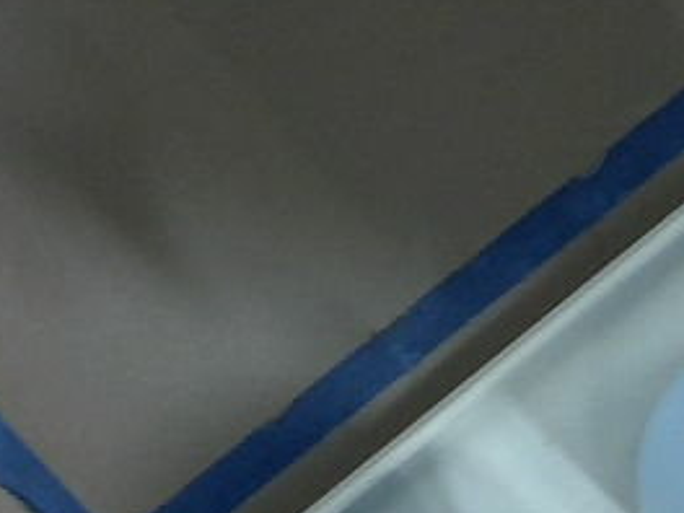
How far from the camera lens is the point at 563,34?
223mm

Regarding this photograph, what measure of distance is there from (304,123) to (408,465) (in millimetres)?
70

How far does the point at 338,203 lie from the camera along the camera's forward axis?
0.23m

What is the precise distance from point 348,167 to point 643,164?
57 millimetres

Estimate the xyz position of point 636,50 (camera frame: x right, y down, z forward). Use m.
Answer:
(0.056, -0.039, 0.223)

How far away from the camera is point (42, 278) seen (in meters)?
0.23

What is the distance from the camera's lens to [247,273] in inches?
9.21

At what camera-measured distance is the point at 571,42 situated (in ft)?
0.73

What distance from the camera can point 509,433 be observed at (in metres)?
0.24

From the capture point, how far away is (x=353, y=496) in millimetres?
239

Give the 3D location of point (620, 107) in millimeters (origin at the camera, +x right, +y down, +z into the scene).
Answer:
(53, -28, 226)

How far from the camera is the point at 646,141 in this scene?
22.8 centimetres

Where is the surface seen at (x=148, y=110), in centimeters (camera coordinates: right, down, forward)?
(-3.6, -2.7, 22.6)

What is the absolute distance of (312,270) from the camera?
234 millimetres

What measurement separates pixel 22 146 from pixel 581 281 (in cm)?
10.9

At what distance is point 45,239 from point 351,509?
0.08m

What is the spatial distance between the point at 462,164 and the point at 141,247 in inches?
2.47

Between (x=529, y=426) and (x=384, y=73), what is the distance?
7.5 centimetres
